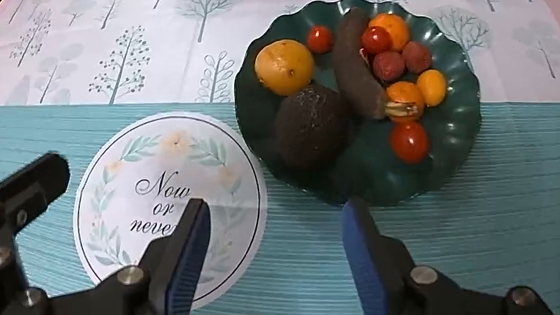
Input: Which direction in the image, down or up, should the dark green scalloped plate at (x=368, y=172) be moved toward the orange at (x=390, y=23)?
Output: up
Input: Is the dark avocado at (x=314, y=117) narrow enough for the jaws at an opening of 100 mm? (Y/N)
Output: Y
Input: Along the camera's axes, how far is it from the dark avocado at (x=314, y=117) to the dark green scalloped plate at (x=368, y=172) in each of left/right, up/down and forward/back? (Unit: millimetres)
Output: right: 50 mm, down: 48 mm, forward: 18 mm
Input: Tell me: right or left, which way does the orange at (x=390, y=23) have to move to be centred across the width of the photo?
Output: left
